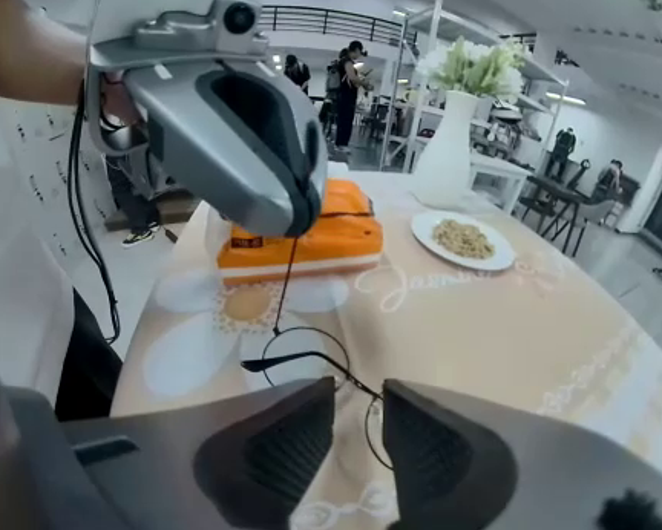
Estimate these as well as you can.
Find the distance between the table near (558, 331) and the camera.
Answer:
0.169 m from the camera.
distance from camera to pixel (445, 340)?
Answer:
Looks like 0.173 m.
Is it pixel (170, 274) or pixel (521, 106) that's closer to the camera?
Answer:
Pixel (170, 274) is closest.
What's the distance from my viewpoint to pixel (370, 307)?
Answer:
It's roughly 0.202 m from the lens.
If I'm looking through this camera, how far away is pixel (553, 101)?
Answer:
Around 1.642 m.
